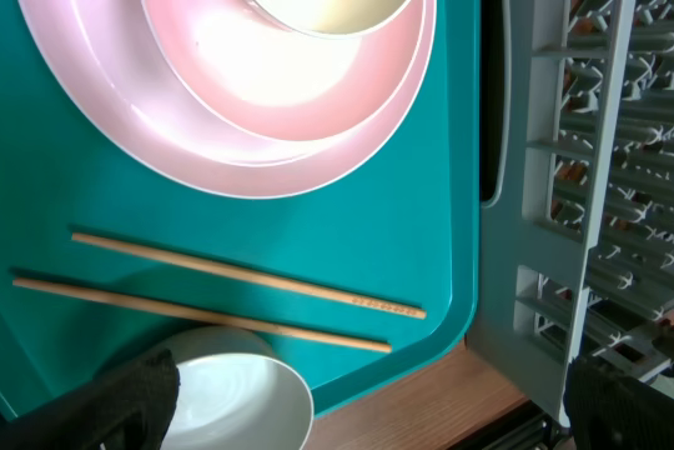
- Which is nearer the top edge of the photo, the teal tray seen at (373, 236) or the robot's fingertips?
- the teal tray seen at (373, 236)
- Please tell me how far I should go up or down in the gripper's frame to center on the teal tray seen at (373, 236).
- 6.0 centimeters down
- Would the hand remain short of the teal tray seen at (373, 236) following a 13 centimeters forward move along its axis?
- yes
